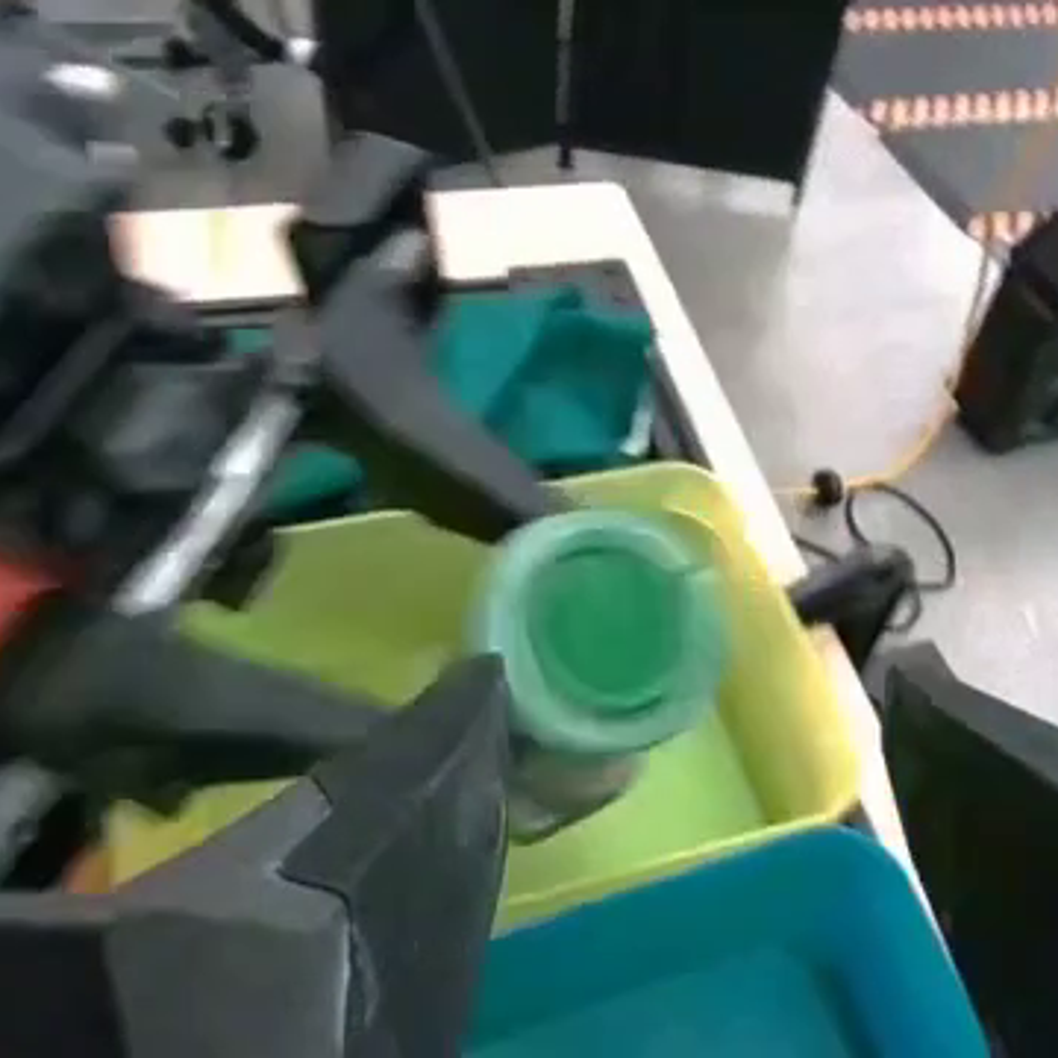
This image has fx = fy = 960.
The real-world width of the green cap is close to 4.6cm.
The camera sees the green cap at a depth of 17.2cm.
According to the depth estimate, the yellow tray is 31.9cm from the camera.
